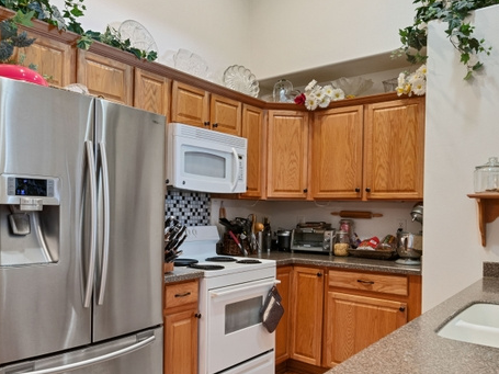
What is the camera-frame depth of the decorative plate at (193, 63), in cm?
332.2
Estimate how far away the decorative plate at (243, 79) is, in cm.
374.8
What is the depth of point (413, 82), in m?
2.994
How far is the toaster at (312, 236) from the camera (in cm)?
370.9
